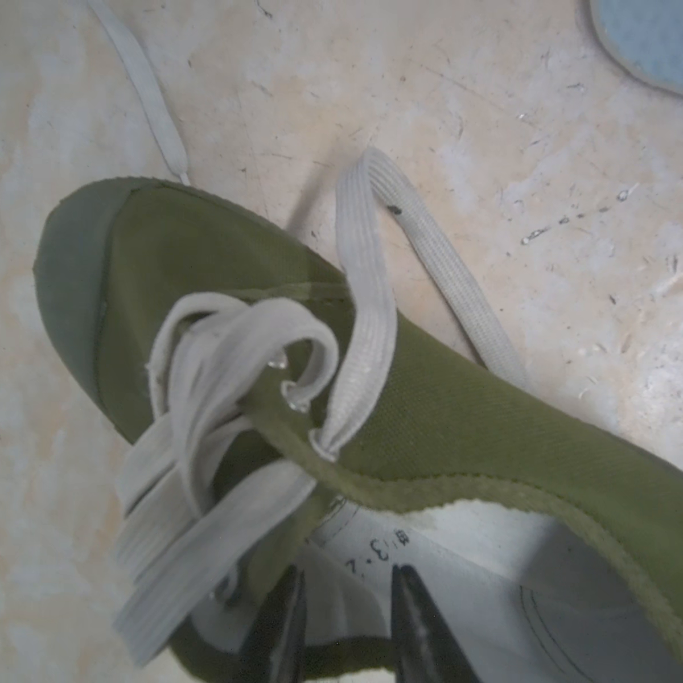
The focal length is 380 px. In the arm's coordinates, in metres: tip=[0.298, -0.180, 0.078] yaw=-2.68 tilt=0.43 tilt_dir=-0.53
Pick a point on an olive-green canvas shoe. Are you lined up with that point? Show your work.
Olive-green canvas shoe: pixel (428, 414)
Going straight down, the gripper lands at: (374, 472)
Offset right in the picture ≈ 0.022 m
Offset up in the picture ≈ 0.042 m
Picture right, in the arm's axes = (cos(yaw), sin(yaw)) = (cos(-2.68), sin(-2.68)) = (-0.895, -0.445)
Picture up, in the arm's axes = (-sin(yaw), cos(yaw)) = (0.445, -0.895)
Move = offset right × picture right + offset up × picture up = 0.022 × (-0.895, -0.445) + 0.042 × (0.445, -0.895) = (-0.001, -0.047) m
Goal = tip + move = (0.298, -0.180) + (-0.001, -0.047) = (0.297, -0.227) m
Length of the move = √((-0.001)² + (-0.047)²) = 0.047 m
Lined up (within 0.02 m)? 0.047 ≥ 0.02, so no
